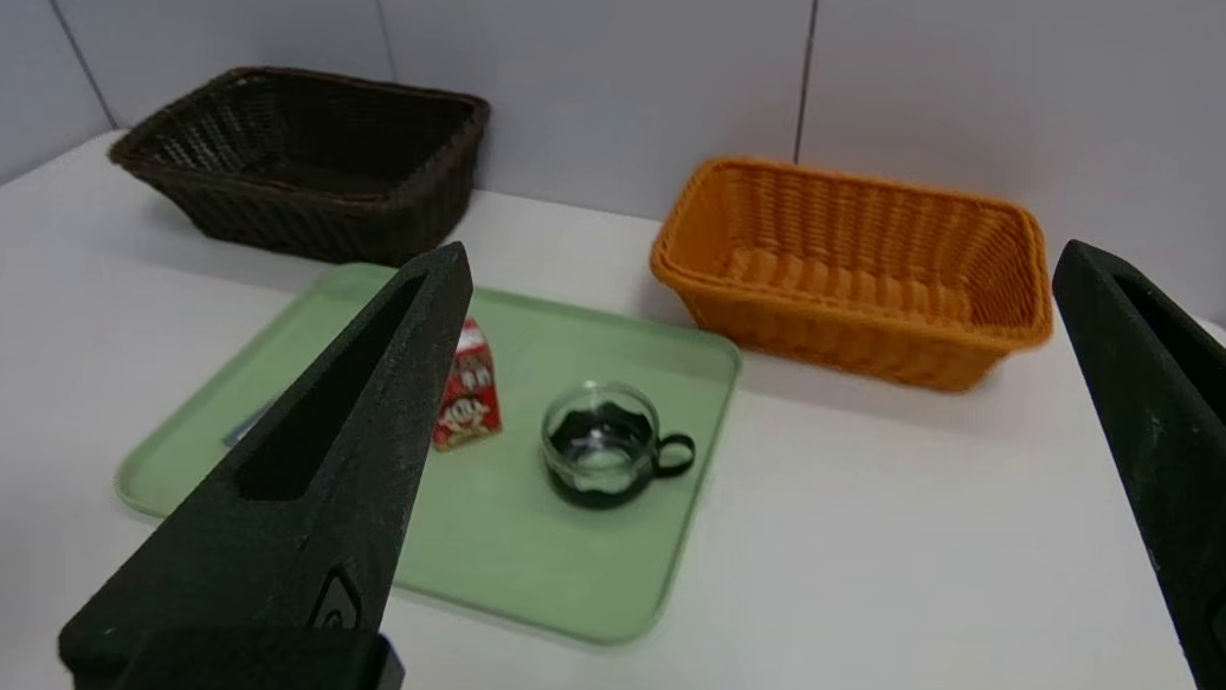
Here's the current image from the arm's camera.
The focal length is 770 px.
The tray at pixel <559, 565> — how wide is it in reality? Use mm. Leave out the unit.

157

